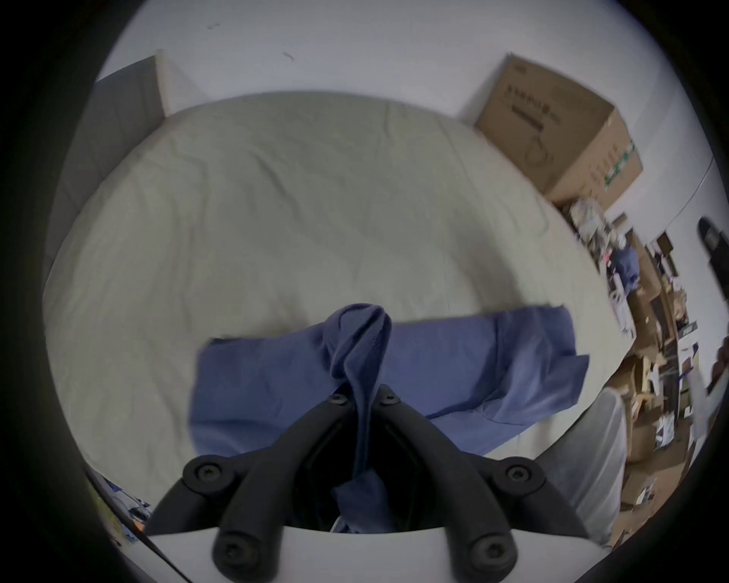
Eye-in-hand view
- Is the spot at pixel (259, 372) further away from the camera than the spot at pixel (353, 155)?
(a) Yes
(b) No
- b
- the spot at pixel (232, 184) or the spot at pixel (324, 139) nearer to camera
(a) the spot at pixel (324, 139)
(b) the spot at pixel (232, 184)
- b
- Do you think the spot at pixel (499, 265) or the spot at pixel (428, 388) is closer to the camera?
(a) the spot at pixel (499, 265)
(b) the spot at pixel (428, 388)
- b
- What's the length of the vector from the spot at pixel (324, 139) to the spot at pixel (259, 372)?
(a) 17.4 in
(b) 9.9 in
(c) 30.5 in
- a
- How far away from the viewer does the spot at pixel (254, 161) sit?
(a) 17.0 in
(b) 8.4 in
(c) 11.9 in
(d) 24.4 in
- c
- How much distance lies between the spot at pixel (232, 184) and the spot at pixel (254, 161), point to point?
(a) 9.4 in
(b) 6.3 in
(c) 4.2 in
(d) 2.8 in
- d
